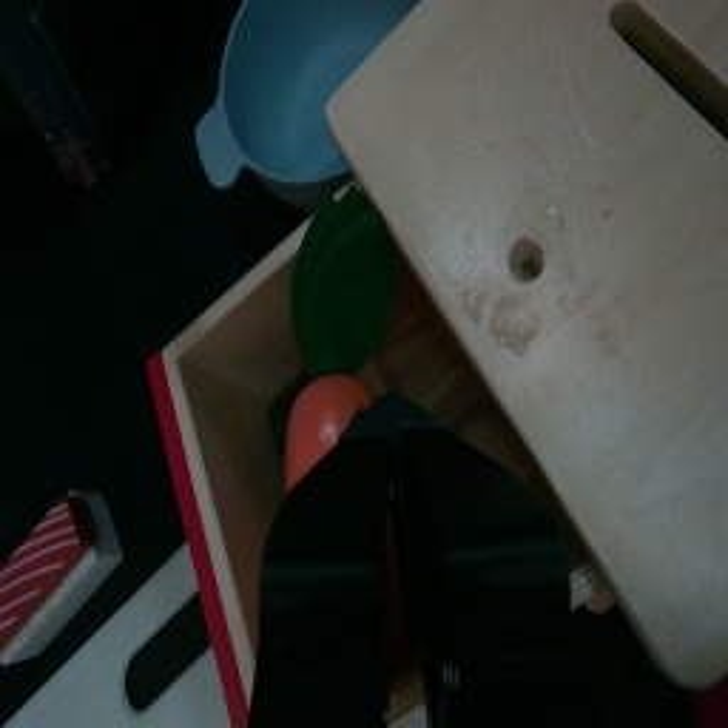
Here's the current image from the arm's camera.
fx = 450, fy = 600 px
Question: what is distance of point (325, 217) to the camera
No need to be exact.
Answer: about 14 cm

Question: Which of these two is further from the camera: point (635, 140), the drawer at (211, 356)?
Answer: the drawer at (211, 356)

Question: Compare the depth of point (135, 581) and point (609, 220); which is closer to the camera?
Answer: point (609, 220)

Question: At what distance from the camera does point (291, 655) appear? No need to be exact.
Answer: about 7 cm

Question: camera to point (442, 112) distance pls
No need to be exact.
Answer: about 13 cm

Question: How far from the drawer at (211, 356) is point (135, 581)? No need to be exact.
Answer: about 15 cm

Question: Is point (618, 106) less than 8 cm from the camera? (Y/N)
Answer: N

